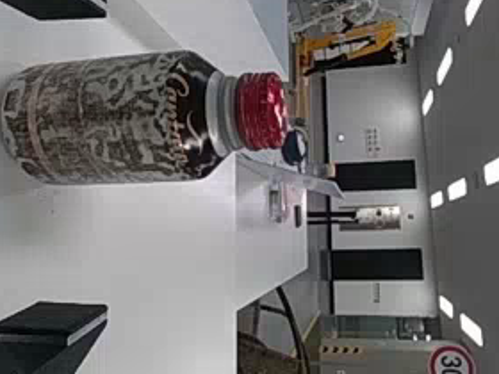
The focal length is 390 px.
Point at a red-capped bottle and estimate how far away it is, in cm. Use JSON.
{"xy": [127, 120], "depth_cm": 16.9}
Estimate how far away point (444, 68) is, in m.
6.981
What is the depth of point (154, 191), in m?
0.328
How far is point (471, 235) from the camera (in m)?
5.964
